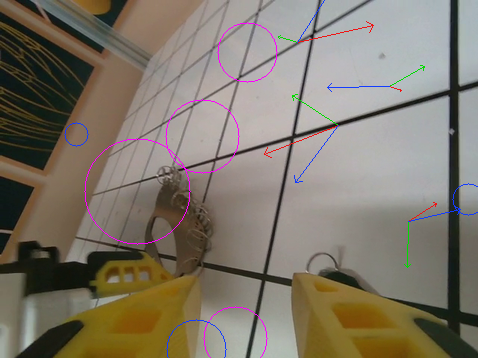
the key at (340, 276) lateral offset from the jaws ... 4.7 centimeters right
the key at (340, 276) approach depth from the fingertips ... 3.9 centimeters
